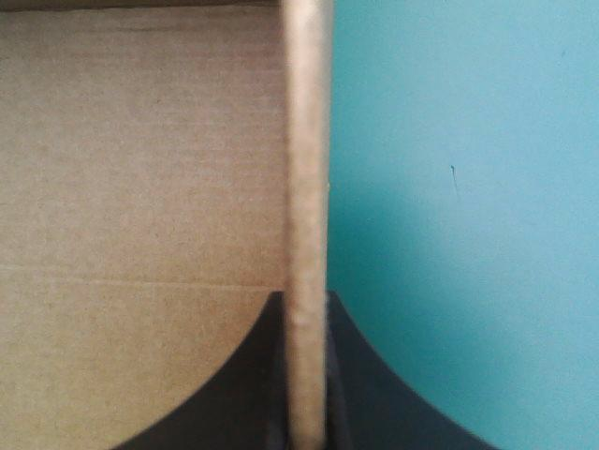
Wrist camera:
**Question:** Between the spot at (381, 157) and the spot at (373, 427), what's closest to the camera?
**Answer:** spot at (373, 427)

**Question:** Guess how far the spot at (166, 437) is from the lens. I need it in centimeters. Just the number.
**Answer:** 6.0

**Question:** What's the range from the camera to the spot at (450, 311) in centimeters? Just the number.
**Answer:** 25.1

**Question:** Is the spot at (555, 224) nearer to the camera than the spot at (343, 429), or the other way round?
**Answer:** spot at (343, 429)

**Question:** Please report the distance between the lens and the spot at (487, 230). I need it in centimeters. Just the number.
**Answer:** 25.4

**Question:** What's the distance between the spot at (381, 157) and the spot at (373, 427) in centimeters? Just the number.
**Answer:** 22.6

